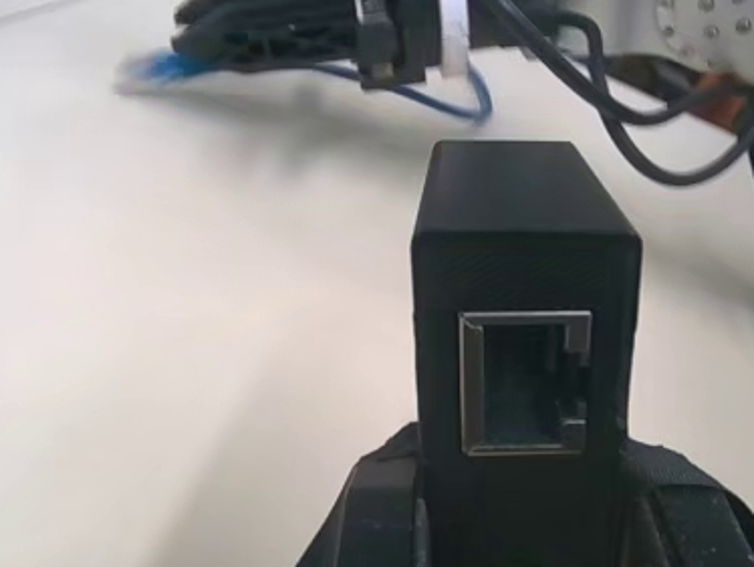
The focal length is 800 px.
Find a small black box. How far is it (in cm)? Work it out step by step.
Position in the image: (525, 253)
Edge pixels: (420, 432), (625, 432)
Size in the image = 625 − 420 = 205 px
Actual size ≈ 2.0 cm
Depth = focal length × actual size / size in the image = 800 × 2.0 / 205 = 7.8 cm
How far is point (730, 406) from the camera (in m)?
0.322
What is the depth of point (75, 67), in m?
0.336
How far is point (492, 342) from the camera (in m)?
0.078
